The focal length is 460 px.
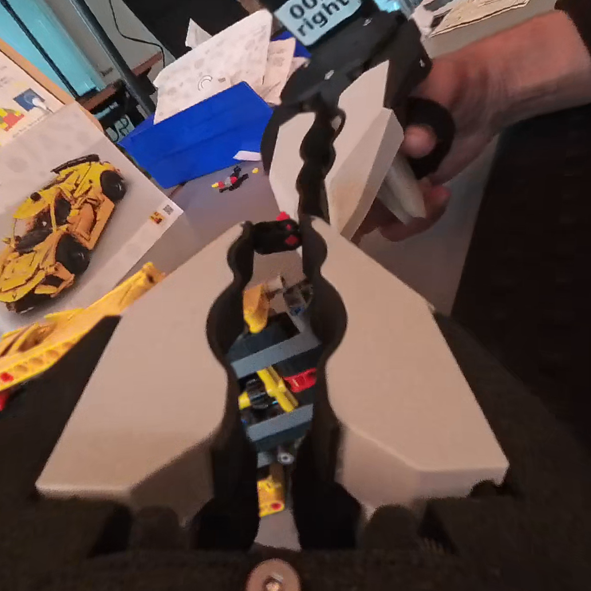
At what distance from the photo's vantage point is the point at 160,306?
0.097m

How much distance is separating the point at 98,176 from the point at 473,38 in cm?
50.2

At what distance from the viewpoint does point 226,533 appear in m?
0.187

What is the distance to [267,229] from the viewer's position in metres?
0.142

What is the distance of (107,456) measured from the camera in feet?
0.224

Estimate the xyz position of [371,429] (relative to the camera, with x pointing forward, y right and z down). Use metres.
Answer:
(0.073, 0.012, 0.020)

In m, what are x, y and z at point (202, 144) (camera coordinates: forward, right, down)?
(0.655, -0.136, -0.223)

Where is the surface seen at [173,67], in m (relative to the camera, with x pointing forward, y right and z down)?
(0.749, -0.206, -0.387)

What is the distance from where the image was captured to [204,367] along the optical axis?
0.083 metres

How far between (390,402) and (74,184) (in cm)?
56.2

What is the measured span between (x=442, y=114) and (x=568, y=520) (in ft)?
0.625

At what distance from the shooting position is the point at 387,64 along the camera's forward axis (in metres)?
0.204

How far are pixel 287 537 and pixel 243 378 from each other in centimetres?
8.2

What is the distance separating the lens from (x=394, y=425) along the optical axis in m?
0.074

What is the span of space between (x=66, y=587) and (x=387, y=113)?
0.588 ft

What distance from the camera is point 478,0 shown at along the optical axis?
65.5 centimetres

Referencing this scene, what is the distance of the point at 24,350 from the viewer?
7.42 inches
